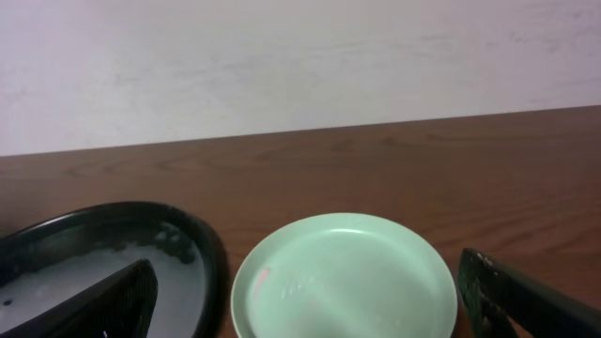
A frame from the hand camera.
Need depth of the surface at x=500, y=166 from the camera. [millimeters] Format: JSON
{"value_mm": 434}
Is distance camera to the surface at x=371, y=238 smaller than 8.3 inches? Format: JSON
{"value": false}
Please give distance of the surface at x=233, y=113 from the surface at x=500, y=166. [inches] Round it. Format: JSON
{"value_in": 19}
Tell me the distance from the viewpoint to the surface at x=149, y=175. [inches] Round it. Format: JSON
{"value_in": 21}
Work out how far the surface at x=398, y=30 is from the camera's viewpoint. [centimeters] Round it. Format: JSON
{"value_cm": 53}
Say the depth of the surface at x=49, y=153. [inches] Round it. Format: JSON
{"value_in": 28}
